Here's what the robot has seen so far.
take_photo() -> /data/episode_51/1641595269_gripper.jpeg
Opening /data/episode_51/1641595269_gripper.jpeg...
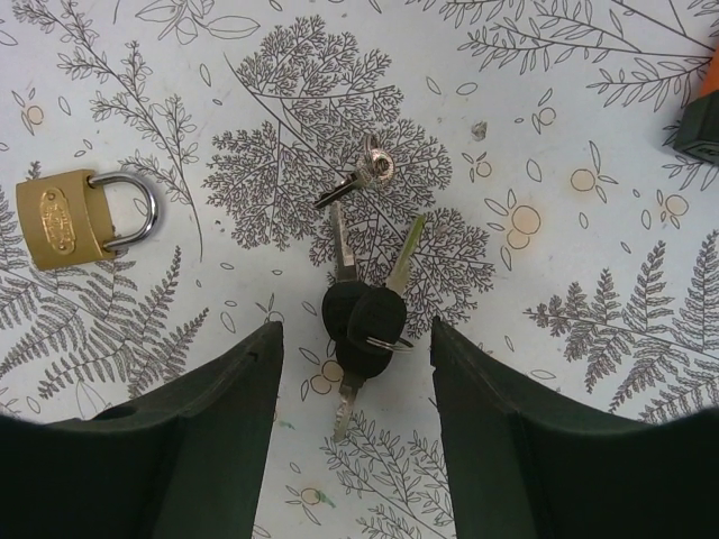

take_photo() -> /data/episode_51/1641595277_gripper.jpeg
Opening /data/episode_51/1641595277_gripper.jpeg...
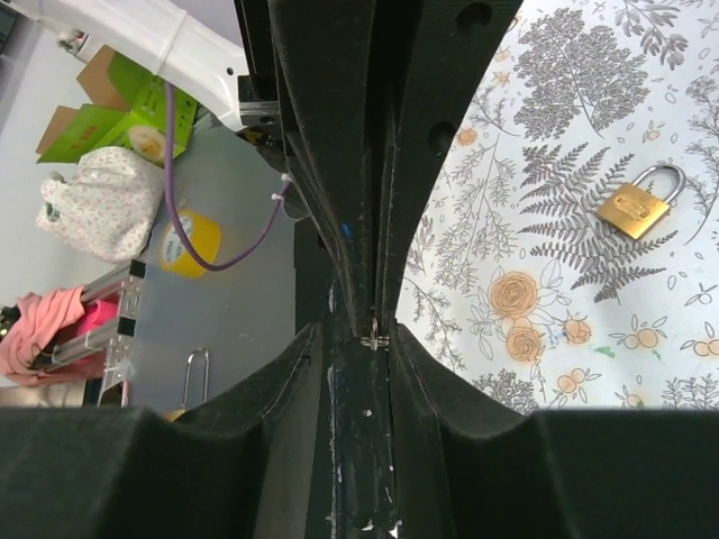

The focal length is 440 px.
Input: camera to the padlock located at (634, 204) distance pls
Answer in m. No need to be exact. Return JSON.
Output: {"result_m": 0.31}
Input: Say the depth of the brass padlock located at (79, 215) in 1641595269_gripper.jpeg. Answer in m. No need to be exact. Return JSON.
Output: {"result_m": 0.17}
